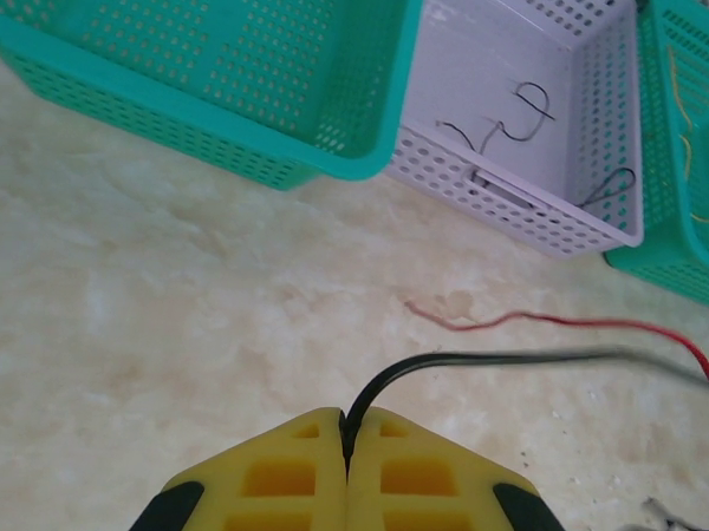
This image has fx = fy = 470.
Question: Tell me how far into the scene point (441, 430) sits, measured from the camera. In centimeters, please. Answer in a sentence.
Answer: Looking through the camera, point (441, 430) is about 35.3 centimeters away.

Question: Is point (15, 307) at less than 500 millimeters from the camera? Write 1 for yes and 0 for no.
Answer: 1

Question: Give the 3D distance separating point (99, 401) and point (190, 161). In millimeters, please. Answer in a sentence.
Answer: The distance of point (99, 401) from point (190, 161) is about 174 millimeters.

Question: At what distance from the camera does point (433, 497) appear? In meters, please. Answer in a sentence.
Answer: Point (433, 497) appears at a camera distance of 0.061 meters.

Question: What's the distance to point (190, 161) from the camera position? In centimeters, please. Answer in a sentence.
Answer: Point (190, 161) lies at roughly 33.8 centimeters from the camera.

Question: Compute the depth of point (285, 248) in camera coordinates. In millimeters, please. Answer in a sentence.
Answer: Point (285, 248) sits 347 millimeters from the camera.

